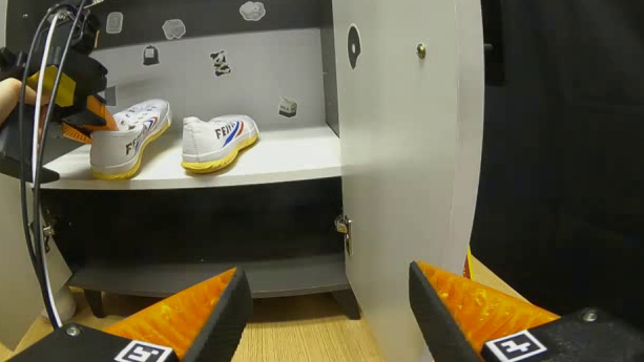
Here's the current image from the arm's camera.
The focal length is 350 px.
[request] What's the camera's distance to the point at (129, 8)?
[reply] 51.2 centimeters
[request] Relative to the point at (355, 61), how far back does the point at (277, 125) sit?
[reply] 38.7 centimeters
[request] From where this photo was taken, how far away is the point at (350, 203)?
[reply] 41.9 centimeters
